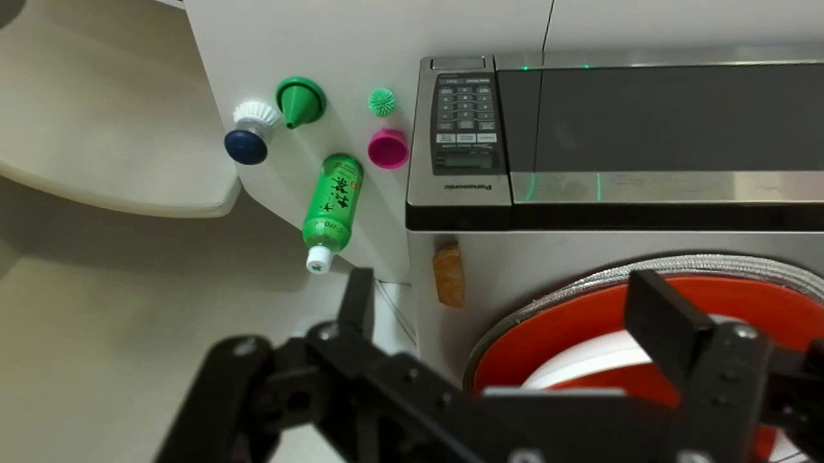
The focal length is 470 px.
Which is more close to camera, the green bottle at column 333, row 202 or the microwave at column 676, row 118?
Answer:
The microwave.
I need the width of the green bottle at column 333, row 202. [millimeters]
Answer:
62 mm.
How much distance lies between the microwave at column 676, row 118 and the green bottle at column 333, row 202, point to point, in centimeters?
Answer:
42.4 cm.
